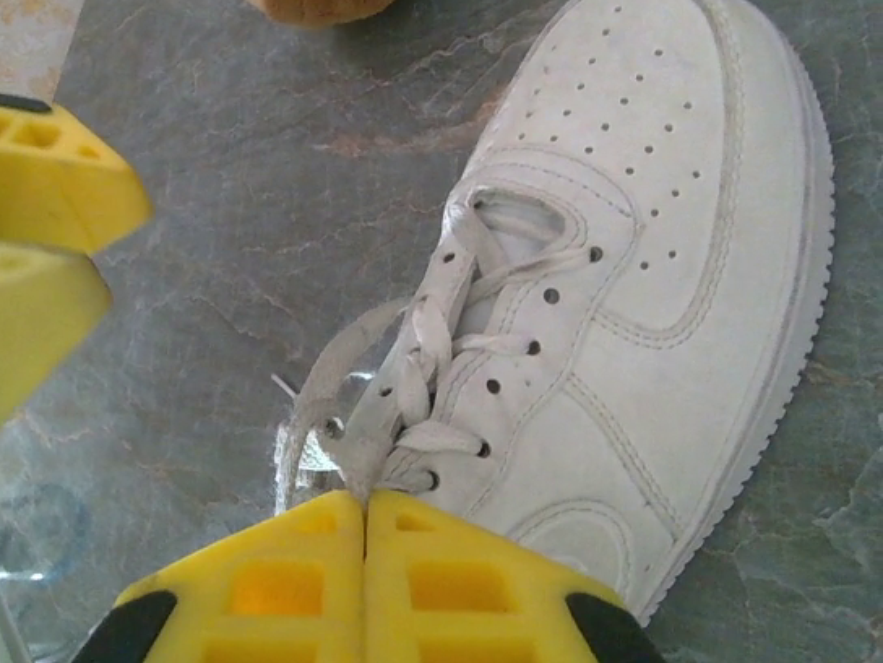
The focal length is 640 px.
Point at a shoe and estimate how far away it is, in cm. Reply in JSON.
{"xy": [581, 387], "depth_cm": 14.7}
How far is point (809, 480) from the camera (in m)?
0.166
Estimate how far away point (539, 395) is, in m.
0.147
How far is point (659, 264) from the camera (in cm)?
14.7
